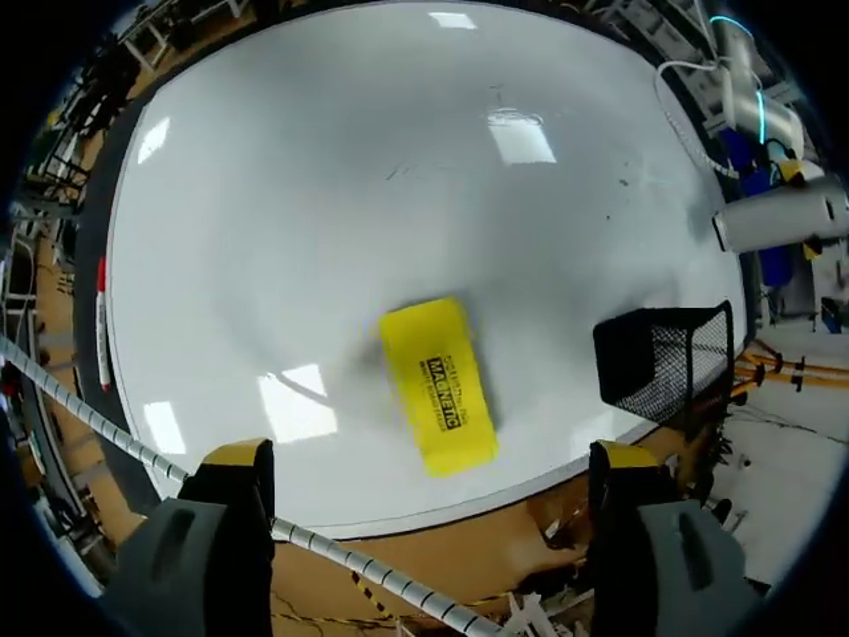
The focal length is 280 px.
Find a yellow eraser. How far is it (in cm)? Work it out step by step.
Location: (426, 337)
Edges: (403, 398), (478, 376)
Span in the image = sqrt((478 - 403)^2 + (398 - 376)^2) = 78 px
Physical span ≈ 4.6 cm
Depth = focal length * physical span / span in the image = 280 * 4.6 / 78 = 16.5 cm
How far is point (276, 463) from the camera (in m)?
0.173
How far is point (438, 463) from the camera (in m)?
0.162
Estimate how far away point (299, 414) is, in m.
0.175
